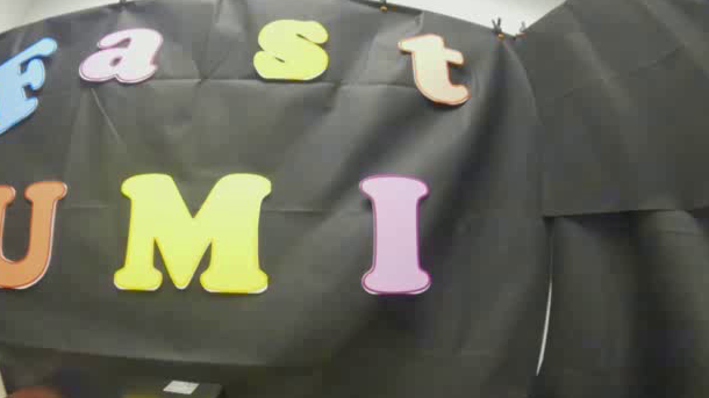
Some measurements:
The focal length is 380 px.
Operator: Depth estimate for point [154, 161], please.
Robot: ~81.8 cm.
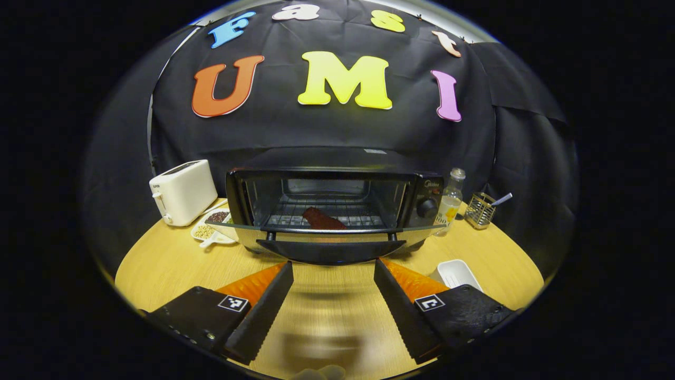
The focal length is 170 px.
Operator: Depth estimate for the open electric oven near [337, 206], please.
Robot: ~39.2 cm.
